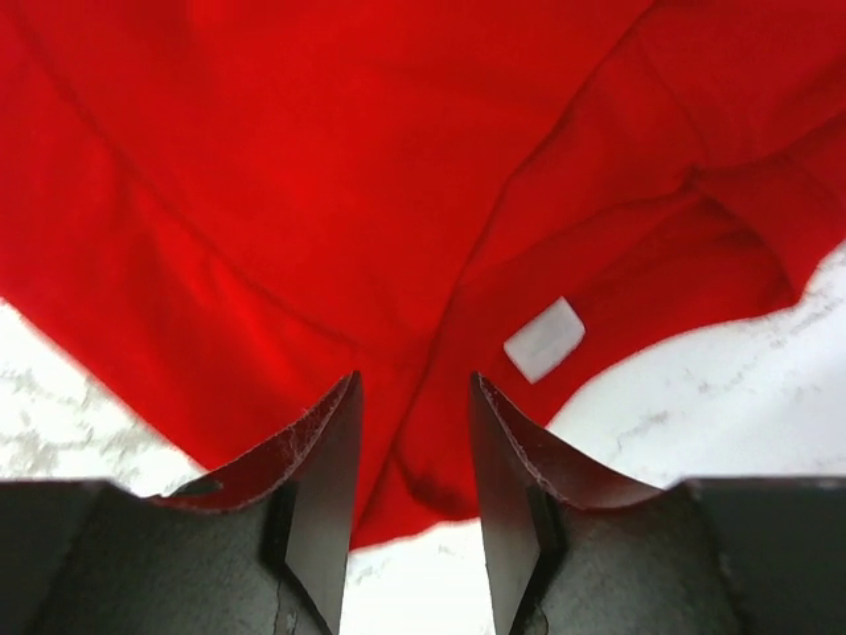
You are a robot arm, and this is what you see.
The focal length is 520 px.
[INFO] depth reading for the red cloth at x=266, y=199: 16 cm.
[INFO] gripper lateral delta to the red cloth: 5 cm left.
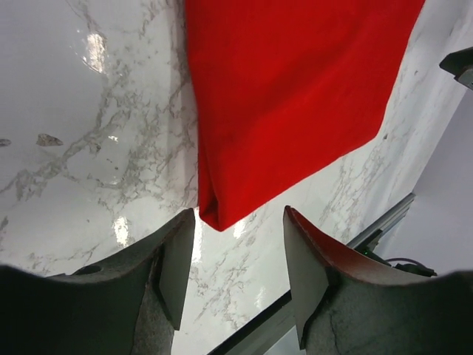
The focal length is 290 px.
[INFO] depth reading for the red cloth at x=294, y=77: 18 cm.
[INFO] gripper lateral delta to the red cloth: 4 cm right.
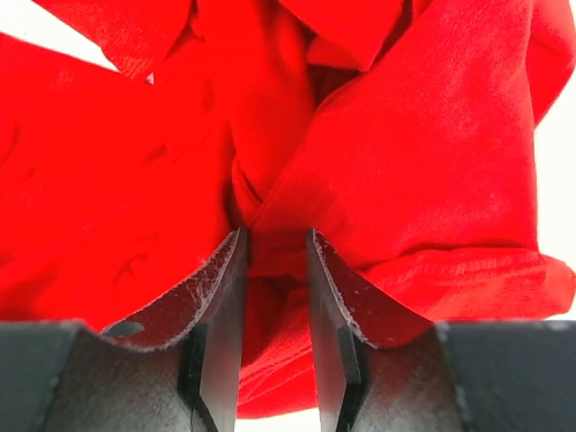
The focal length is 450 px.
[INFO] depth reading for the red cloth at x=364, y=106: 12 cm.
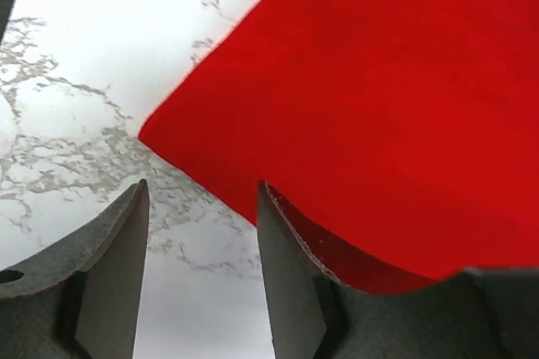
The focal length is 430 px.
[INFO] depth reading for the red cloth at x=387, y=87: 15 cm.
